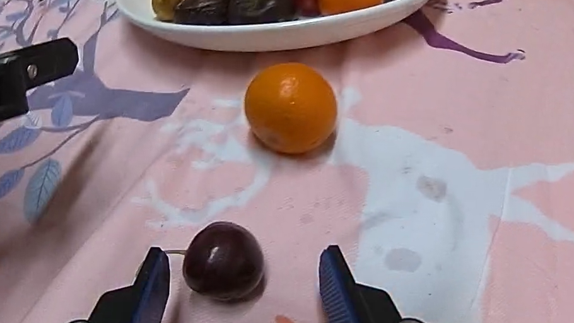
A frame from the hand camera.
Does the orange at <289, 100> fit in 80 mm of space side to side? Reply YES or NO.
YES

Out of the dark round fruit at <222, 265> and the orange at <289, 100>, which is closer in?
The dark round fruit sits closer.

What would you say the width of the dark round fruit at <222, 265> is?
27 mm or so.

